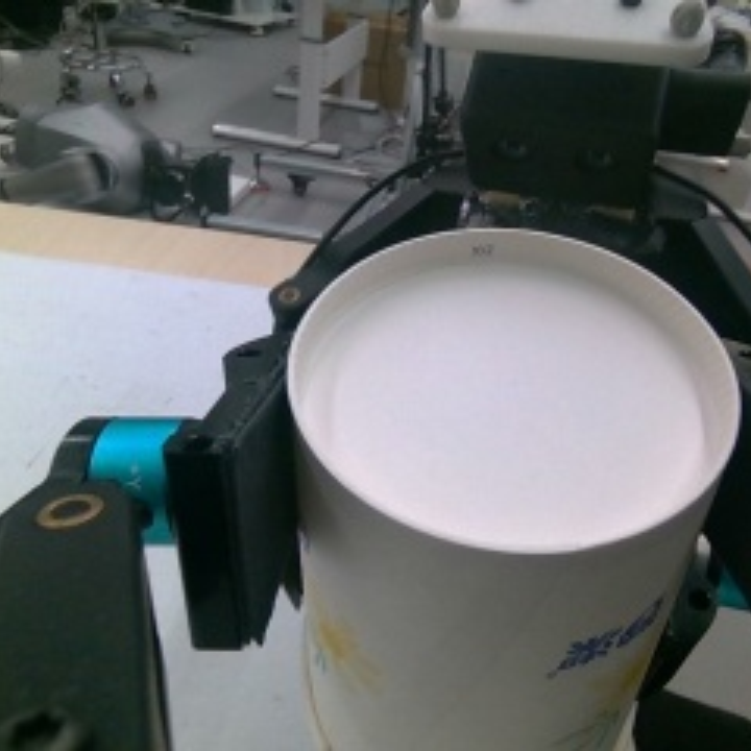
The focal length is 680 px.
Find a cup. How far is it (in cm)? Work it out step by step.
Position in the image: (505, 455)
Edges: (298, 489), (715, 489)
Apparent span = 715 - 298 = 417 px
Real span ~ 4.9 cm
Depth = focal length * real span / apparent span = 680 * 4.9 / 417 = 8.0 cm
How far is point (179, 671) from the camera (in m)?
0.23
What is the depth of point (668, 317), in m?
0.10
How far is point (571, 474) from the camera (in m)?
0.08
